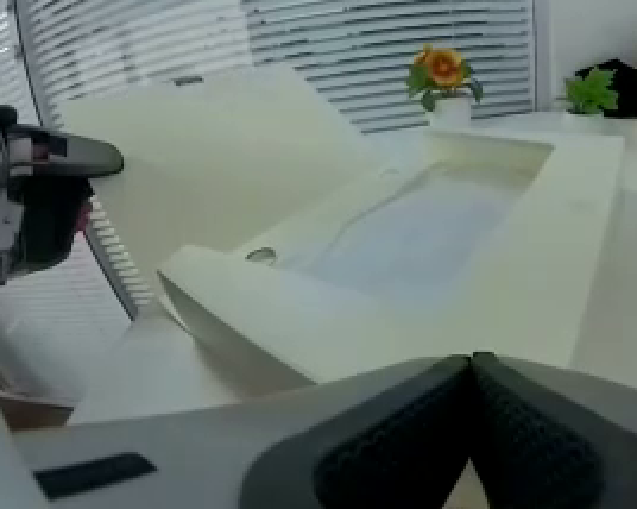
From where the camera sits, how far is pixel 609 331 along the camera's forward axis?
161mm

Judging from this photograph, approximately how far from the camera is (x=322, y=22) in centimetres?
58.0

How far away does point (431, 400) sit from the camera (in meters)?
0.088

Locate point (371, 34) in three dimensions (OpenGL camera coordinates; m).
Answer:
(0.071, 0.389, -0.573)

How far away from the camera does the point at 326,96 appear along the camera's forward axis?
650 millimetres

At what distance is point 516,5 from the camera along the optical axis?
48.0 cm

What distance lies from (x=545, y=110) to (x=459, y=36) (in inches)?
8.72

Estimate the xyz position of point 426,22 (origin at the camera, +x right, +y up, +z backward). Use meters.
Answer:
(0.165, 0.412, -0.539)

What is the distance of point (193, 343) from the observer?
26.7 centimetres

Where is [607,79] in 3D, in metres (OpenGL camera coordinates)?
(0.369, 0.228, -0.330)

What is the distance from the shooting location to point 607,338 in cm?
15.9

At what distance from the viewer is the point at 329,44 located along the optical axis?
1.961 feet

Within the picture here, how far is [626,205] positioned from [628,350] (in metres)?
0.183

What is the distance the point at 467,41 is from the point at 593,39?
24.8 cm

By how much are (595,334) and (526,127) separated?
1.517 ft

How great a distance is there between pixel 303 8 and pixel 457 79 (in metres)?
0.329

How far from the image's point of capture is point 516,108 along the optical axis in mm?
580

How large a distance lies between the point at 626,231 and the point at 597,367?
14.9 cm
